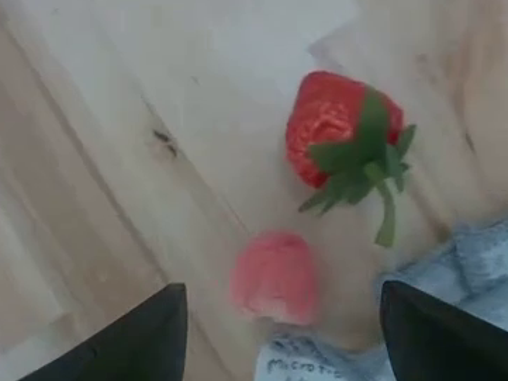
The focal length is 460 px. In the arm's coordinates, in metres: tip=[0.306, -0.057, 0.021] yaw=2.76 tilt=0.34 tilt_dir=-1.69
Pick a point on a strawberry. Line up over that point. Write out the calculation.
Strawberry: at (344, 132)
Where the gripper would land: (285, 283)
Offset right in the image ≈ 0.015 m
Offset up in the image ≈ 0.040 m
Image right, in the arm's axes = (cos(yaw), sin(yaw)) = (cos(2.76), sin(2.76)) = (-0.928, 0.372)
Image up, in the arm's axes = (-sin(yaw), cos(yaw)) = (-0.372, -0.928)
Move = offset right × image right + offset up × image up = 0.015 × (-0.928, 0.372) + 0.040 × (-0.372, -0.928) = (-0.029, -0.032) m
Goal = tip + move = (0.306, -0.057) + (-0.029, -0.032) = (0.277, -0.089) m
Length of the move = √((-0.029)² + (-0.032)²) = 0.043 m
Lined up before moving (within 0.02 m)? 0.043 ≥ 0.02, so no
